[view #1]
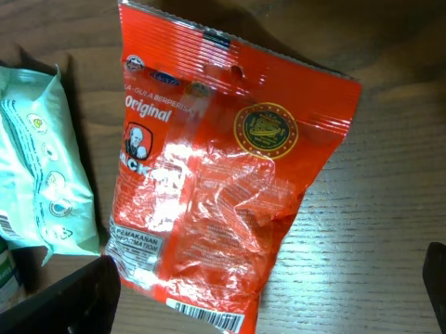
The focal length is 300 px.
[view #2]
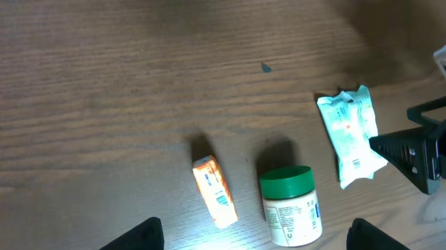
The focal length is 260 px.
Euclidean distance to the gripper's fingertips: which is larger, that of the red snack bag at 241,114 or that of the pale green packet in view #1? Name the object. the pale green packet
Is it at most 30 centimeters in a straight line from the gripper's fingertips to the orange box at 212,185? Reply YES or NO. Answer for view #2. YES
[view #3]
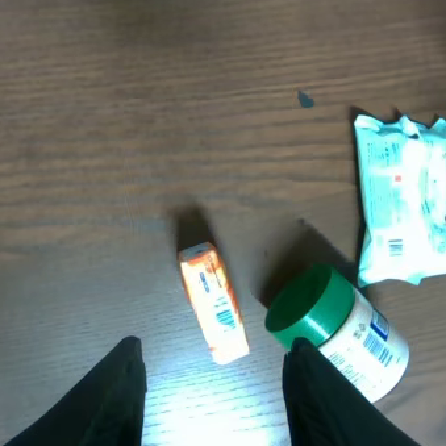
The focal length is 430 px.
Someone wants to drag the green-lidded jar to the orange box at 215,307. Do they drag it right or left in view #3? left
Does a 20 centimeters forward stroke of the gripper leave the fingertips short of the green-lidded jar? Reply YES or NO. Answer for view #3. NO
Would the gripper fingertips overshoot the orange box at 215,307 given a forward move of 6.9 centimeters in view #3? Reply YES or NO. NO
